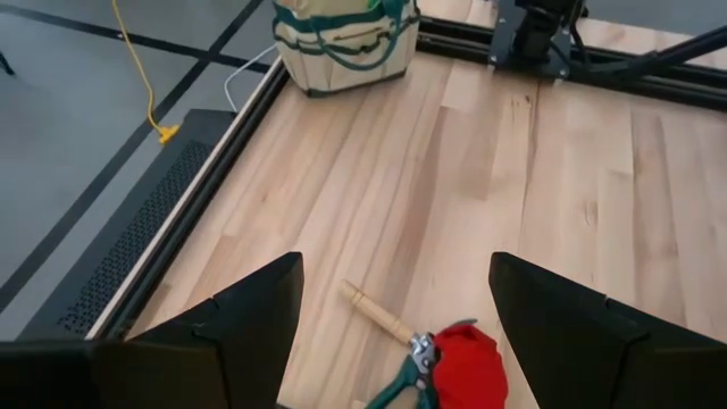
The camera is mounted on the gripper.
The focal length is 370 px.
What distance is point [551, 181] from the camera at? Give it in centimetres. Spell it out.
Forty-nine centimetres
Distance from point [375, 381] to point [590, 30]? Give it in centimetres. Spell it out.
Seventy centimetres
What distance is point [375, 381] from the camera at? Give it in centimetres. Spell it out.
Thirty-seven centimetres
Does point [46, 372] or point [590, 30] sit farther from the camera?
Point [590, 30]
In this picture, how far from the camera is point [615, 117]? Give it in centimetres. Spell it out.
Fifty-five centimetres
Need depth of point [610, 142] from the camera. Give it in centimetres. Spell it out.
Fifty-three centimetres
what depth is point [70, 126] at
Give it in centimetres. Spell it out.
One hundred sixty-nine centimetres
